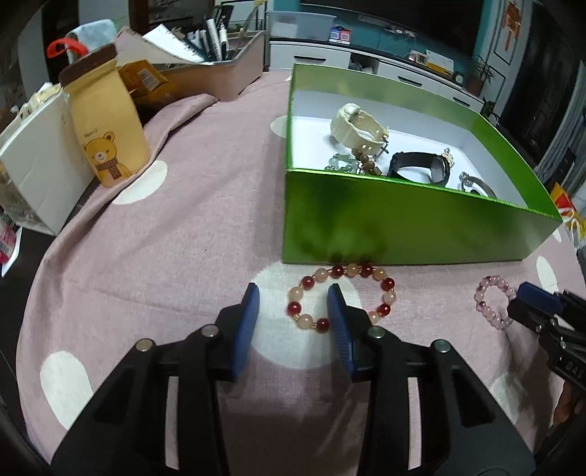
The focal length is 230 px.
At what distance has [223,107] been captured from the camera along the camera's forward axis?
0.885 feet

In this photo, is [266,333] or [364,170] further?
[364,170]

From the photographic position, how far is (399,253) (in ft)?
0.430

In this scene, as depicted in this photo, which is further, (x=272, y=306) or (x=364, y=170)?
(x=364, y=170)

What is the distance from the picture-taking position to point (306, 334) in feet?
0.380

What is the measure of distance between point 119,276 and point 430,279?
22.4cm

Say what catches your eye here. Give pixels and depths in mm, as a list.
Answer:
- shiny green cardboard box [403,220]: 103 mm
- pink polka-dot tablecloth [183,238]: 146 mm

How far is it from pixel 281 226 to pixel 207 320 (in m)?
0.080

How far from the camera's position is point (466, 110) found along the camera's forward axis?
21.0 cm

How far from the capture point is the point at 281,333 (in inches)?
4.55

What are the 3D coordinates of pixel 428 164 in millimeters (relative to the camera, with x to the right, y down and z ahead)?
(143, -71, 200)

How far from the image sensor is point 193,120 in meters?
0.248

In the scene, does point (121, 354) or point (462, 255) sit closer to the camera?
point (121, 354)

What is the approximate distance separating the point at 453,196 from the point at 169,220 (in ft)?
0.605

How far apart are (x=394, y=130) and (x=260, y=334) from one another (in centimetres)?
28.6

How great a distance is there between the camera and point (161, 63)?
0.624ft

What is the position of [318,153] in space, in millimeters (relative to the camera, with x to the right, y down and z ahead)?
(25, -76, 210)

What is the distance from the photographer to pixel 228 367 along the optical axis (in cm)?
6.3
